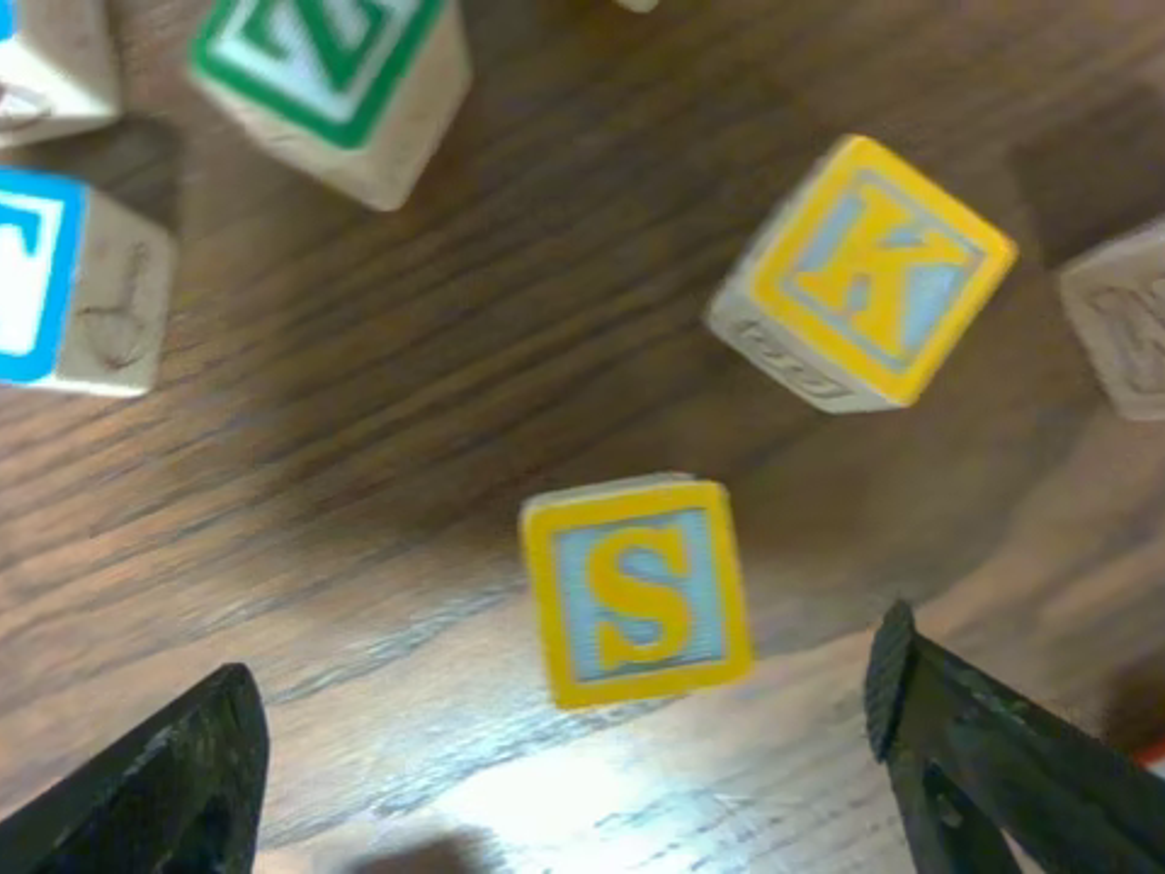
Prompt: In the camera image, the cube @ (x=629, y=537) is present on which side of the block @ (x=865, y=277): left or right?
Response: left

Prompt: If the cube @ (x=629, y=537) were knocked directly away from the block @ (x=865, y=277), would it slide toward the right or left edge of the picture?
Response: left

